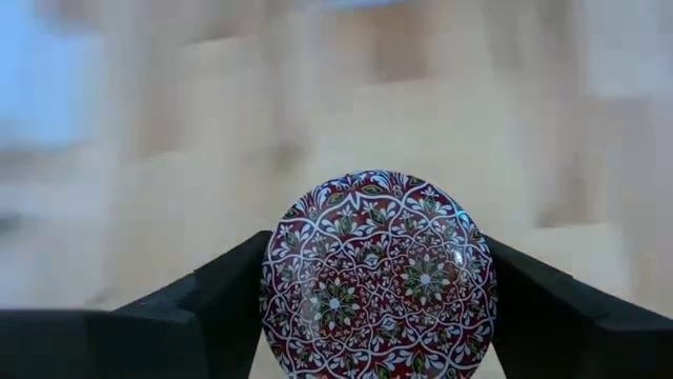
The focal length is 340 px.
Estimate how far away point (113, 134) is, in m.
0.312
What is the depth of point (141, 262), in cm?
28.4
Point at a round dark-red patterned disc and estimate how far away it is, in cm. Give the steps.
Position in the image: (376, 306)
Edge pixels: (262, 274), (494, 274)
Size in the image = 494 − 262 = 232 px
True size ≈ 5.6 cm
Depth = focal length × true size / size in the image = 340 × 5.6 / 232 = 8.2 cm
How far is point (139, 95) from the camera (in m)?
0.312
